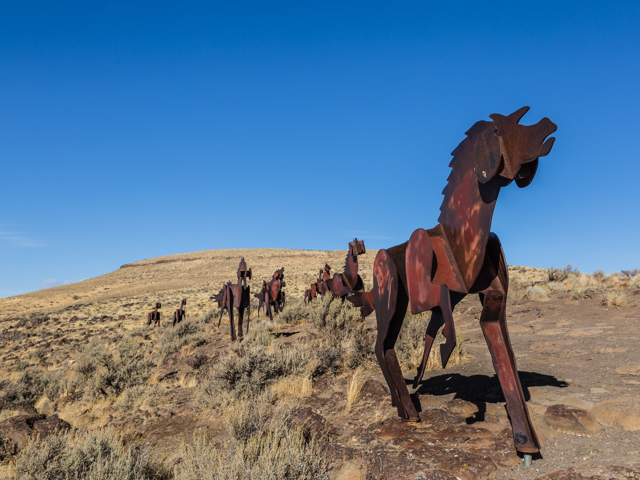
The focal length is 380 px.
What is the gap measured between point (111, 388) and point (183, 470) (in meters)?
7.77

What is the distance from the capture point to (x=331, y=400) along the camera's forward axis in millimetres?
5827

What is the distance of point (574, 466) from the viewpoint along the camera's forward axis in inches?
122

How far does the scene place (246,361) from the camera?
7.27m

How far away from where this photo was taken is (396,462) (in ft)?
11.6

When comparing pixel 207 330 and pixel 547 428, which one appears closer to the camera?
pixel 547 428

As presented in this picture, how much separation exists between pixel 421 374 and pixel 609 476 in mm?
1998

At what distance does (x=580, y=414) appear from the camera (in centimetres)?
381

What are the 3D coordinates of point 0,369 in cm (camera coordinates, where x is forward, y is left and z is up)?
(1818, 1497, -609)

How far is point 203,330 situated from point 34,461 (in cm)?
1479

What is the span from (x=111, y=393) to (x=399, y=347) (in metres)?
7.26

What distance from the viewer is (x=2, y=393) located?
11.5 meters

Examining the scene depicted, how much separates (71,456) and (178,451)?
48.1 inches

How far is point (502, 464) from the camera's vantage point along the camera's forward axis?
11.0ft

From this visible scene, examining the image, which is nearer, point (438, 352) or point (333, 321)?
point (438, 352)

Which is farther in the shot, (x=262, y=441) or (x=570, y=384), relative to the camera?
(x=570, y=384)

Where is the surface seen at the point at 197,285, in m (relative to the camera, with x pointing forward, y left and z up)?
(54.46, 17.36, -6.58)

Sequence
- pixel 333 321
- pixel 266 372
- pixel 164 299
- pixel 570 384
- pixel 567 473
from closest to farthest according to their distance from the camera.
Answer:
pixel 567 473, pixel 570 384, pixel 266 372, pixel 333 321, pixel 164 299

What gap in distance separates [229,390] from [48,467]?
11.4 ft

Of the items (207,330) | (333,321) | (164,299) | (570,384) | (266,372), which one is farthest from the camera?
(164,299)

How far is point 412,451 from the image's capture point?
3697 mm

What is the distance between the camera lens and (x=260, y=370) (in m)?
7.20

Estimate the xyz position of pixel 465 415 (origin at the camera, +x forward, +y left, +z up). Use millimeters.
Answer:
(4366, -1697, -2041)
